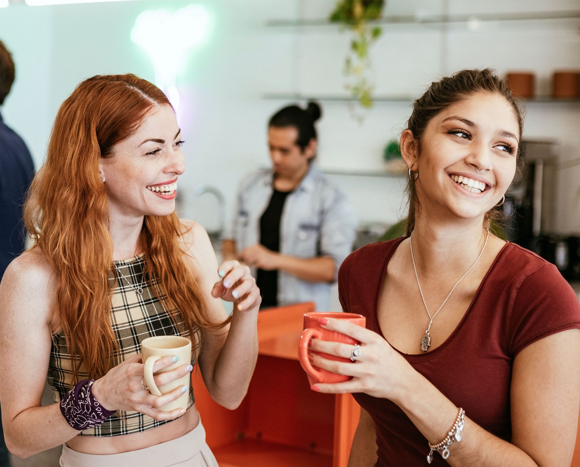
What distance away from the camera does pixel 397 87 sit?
447 cm

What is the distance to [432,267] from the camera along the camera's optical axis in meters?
1.28

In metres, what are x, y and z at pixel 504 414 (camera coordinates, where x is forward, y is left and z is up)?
(1.10, -0.38, -0.32)

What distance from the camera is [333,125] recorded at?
466 cm

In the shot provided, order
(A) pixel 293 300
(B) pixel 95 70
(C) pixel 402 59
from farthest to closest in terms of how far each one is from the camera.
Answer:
1. (B) pixel 95 70
2. (C) pixel 402 59
3. (A) pixel 293 300

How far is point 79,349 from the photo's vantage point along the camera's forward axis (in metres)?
1.25

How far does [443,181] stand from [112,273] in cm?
73

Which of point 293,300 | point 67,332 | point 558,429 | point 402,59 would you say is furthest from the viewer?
point 402,59

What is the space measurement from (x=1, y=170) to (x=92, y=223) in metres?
1.32

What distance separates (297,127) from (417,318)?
191cm

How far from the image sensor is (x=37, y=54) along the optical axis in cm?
541

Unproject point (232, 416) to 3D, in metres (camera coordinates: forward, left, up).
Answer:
(2.09, 0.20, -0.62)

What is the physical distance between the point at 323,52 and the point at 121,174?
3.61 meters

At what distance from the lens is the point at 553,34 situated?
4.05 m

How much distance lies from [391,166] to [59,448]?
2.83 meters

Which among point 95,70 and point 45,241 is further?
point 95,70

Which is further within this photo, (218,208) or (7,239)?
(218,208)

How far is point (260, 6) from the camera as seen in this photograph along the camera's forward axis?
4.81 m

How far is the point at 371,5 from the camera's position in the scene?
4.31 m

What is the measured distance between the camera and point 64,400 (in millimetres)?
1128

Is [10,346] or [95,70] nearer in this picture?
[10,346]

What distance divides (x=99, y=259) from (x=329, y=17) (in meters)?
3.70

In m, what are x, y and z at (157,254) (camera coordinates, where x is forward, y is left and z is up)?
(1.40, 0.30, -0.05)
